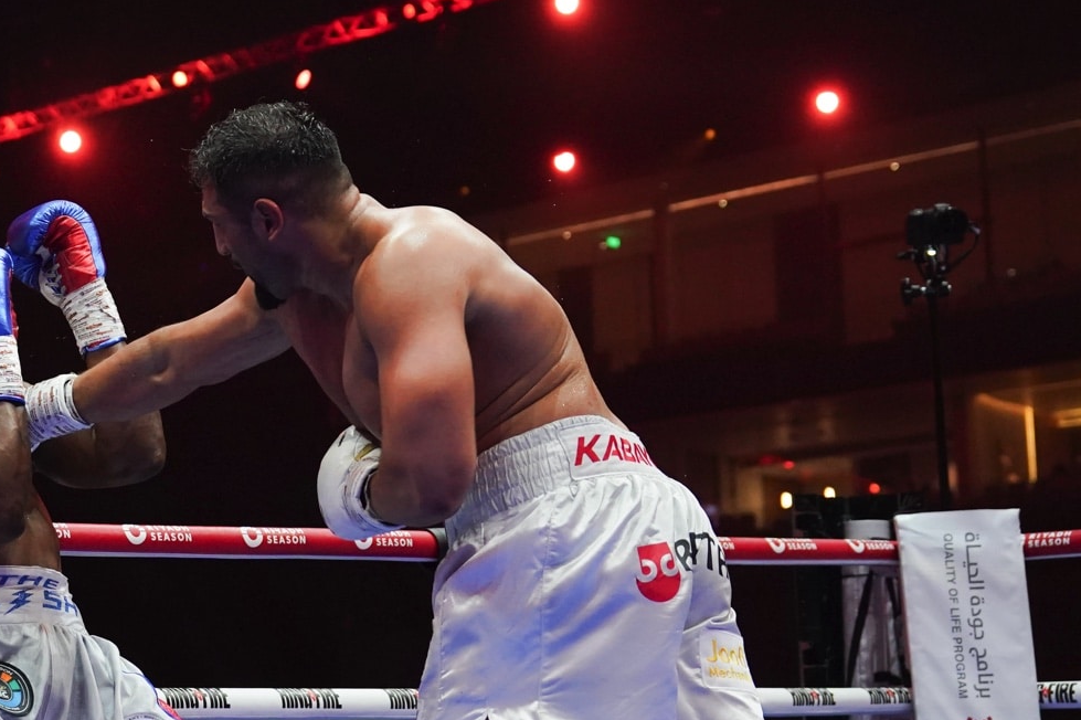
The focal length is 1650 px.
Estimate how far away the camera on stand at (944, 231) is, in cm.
432.8
